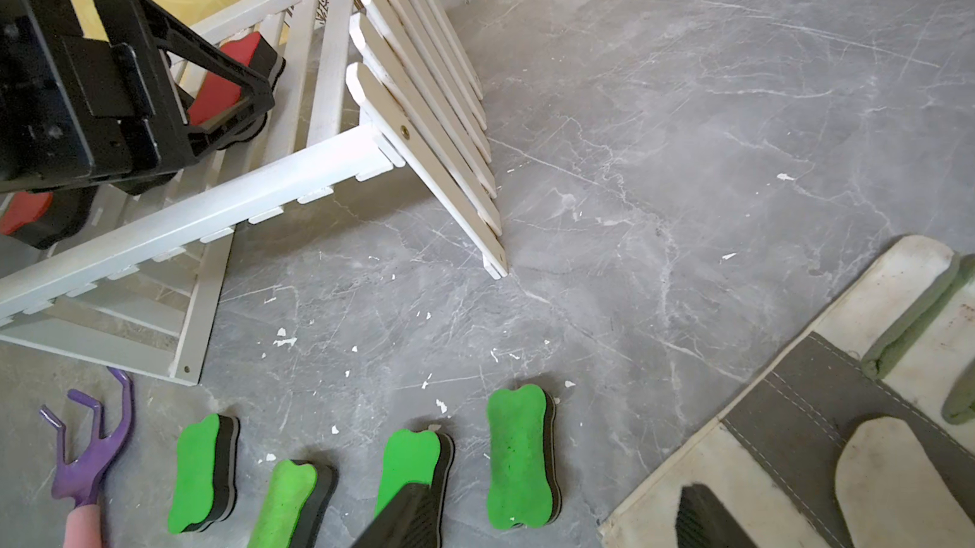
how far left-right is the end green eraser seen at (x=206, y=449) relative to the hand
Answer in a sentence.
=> It comes to 249mm left.
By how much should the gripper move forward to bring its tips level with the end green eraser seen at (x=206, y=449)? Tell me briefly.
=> Approx. 157mm.
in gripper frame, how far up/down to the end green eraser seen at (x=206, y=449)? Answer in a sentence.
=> Move 163mm down.
